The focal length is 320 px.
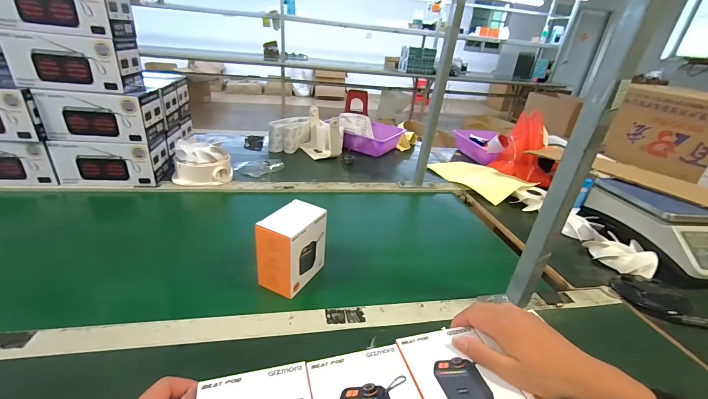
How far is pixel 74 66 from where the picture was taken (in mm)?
609

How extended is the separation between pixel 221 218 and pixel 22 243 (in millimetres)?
392

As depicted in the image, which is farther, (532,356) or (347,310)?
(347,310)

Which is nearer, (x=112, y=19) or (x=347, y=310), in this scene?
(x=347, y=310)

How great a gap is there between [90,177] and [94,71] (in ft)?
0.745

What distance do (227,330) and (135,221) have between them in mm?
513

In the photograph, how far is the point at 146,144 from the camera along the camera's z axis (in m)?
0.680

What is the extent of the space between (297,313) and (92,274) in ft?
1.940

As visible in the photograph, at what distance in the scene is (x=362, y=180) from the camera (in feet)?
2.857

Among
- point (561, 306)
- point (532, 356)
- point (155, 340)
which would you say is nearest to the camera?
point (532, 356)

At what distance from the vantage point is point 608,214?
2.332 ft

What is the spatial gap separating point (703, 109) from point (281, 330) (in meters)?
1.302

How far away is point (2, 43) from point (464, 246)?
992mm

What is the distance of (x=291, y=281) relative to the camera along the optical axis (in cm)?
46.6

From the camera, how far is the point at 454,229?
76.9 centimetres

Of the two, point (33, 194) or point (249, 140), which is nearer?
point (33, 194)

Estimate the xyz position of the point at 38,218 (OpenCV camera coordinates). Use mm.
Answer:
(-678, 42, 678)

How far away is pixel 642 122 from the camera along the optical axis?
3.636ft

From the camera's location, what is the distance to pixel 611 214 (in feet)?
2.309

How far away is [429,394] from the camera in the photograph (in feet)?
0.966

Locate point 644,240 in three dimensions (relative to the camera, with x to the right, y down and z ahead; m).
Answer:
(0.589, 0.083, 0.639)

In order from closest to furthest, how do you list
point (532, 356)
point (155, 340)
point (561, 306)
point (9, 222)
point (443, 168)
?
point (532, 356)
point (155, 340)
point (561, 306)
point (9, 222)
point (443, 168)

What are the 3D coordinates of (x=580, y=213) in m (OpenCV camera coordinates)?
(0.553, 0.034, 0.771)
